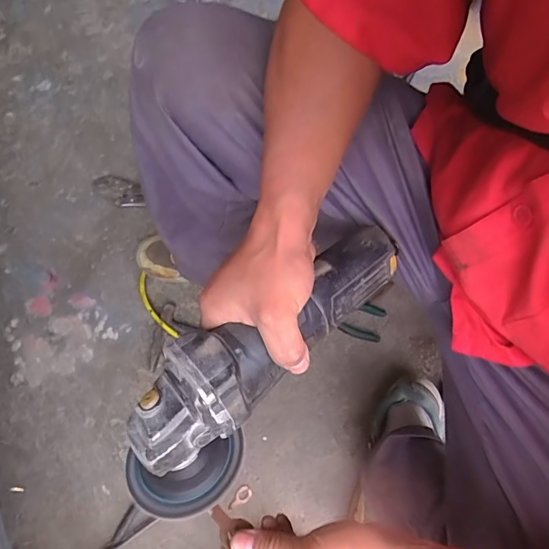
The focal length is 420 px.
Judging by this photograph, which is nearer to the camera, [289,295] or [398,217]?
[289,295]

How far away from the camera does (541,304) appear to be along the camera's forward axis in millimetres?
289

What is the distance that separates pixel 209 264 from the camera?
66.5 cm

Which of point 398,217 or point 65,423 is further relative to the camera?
point 65,423

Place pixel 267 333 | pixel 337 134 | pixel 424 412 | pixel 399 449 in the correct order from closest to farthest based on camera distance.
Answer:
pixel 267 333 → pixel 337 134 → pixel 399 449 → pixel 424 412

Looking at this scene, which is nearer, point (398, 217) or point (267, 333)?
point (267, 333)

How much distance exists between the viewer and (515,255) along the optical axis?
30.1cm

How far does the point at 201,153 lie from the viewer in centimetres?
39.5

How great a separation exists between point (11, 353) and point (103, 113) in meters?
0.521

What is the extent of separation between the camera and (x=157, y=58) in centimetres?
34.2

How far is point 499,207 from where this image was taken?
0.300 metres

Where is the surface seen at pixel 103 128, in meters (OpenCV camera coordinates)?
(-0.367, -0.312, 0.910)

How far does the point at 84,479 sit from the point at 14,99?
77.7 cm

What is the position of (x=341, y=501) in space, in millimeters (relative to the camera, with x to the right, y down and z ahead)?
(113, 387, 724)

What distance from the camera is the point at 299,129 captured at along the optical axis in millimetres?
307

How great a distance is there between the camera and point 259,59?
13.78 inches

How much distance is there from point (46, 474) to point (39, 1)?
102.9cm

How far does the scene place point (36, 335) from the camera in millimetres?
777

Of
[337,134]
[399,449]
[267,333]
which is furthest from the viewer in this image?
[399,449]

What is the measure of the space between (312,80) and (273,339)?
189 millimetres

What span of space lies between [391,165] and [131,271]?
0.575m

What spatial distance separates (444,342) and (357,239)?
17.7cm

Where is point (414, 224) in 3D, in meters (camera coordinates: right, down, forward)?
(0.134, -0.048, 0.406)
